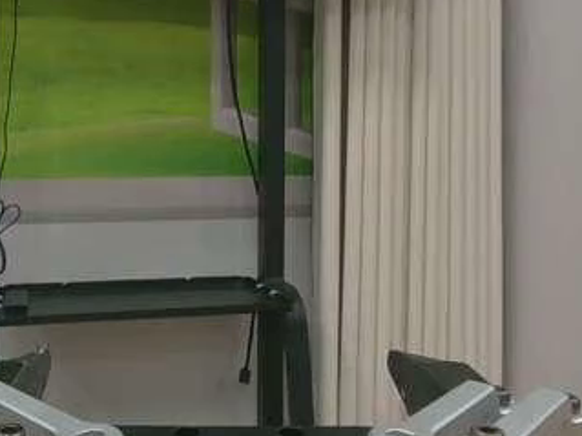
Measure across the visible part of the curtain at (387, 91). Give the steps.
Actual size ≈ 36.9 cm
Edge pixels: (316, 91), (502, 91)
Size in the image = 502 − 316 = 186 px
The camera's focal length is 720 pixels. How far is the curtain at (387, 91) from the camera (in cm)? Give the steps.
Depth = focal length × actual size / size in the image = 720 × 36.9 / 186 = 142.8 cm
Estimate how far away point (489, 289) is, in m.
1.389
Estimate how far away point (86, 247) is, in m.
1.391
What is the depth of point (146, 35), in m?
1.380
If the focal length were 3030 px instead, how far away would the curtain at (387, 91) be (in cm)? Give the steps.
Depth = focal length × actual size / size in the image = 3030 × 36.9 / 186 = 601.1 cm
